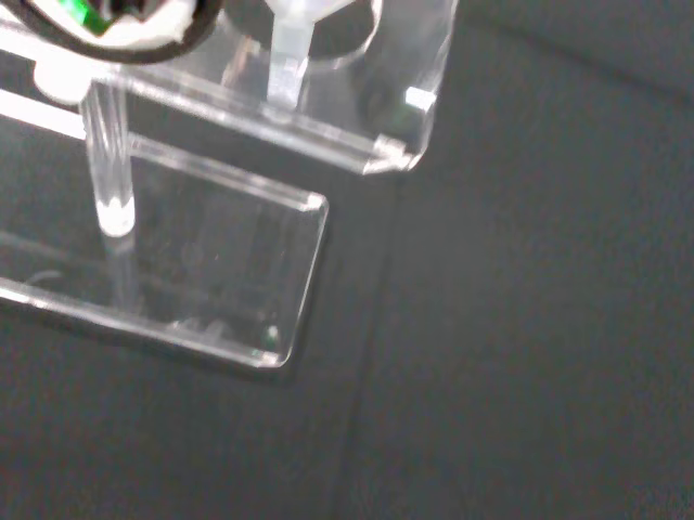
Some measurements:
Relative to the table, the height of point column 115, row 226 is 16 mm.
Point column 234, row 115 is 183 mm above the table.
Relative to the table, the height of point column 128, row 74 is 182 mm.
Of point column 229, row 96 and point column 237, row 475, point column 237, row 475 is lower.
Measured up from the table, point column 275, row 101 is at 188 mm.
